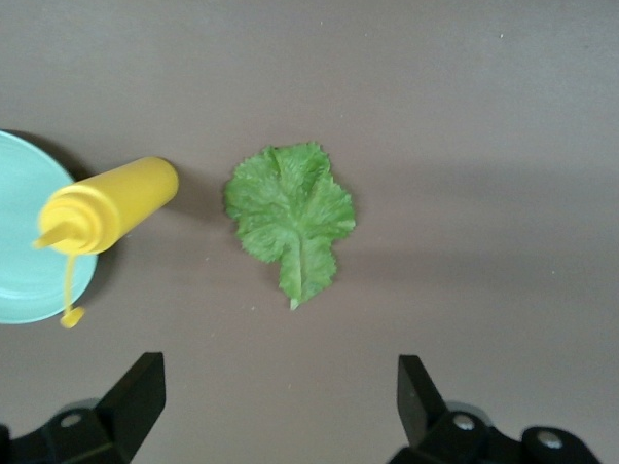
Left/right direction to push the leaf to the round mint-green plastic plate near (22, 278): left.
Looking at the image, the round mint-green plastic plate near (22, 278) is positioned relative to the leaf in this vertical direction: down.
